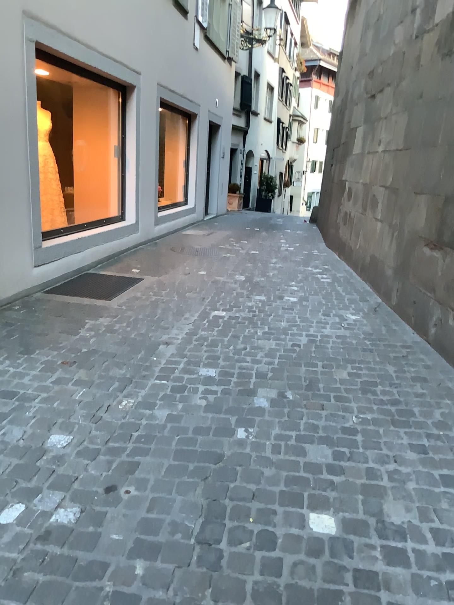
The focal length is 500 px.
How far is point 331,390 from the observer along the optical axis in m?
2.80

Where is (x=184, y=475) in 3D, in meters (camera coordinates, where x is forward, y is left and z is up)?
(2.03, 0.17, -0.72)

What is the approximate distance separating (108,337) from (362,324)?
1908 mm

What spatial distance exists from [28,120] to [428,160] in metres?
3.13

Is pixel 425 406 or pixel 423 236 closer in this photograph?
pixel 425 406

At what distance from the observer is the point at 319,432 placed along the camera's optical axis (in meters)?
2.35

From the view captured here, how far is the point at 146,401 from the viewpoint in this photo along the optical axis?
2.62 m

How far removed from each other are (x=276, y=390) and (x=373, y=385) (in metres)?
0.56

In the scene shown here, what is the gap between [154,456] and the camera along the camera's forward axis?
2.15 metres

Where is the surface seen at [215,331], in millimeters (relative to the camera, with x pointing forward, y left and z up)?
(3697, 80, -258)

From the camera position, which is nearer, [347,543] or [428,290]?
[347,543]

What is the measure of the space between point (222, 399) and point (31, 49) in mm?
3261

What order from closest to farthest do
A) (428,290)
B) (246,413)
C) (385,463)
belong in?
(385,463) → (246,413) → (428,290)

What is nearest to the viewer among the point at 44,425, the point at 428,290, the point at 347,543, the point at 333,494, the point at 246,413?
the point at 347,543

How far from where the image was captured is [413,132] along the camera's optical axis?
167 inches

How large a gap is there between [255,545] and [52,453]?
0.98 meters

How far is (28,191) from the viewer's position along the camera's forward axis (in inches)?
160

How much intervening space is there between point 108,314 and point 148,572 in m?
2.60

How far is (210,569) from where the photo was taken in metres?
1.56

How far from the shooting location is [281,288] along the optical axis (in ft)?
16.2

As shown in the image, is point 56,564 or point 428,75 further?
point 428,75

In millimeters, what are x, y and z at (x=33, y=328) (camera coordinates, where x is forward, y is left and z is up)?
(3531, 1356, -230)

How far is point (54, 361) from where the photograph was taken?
3.03 metres
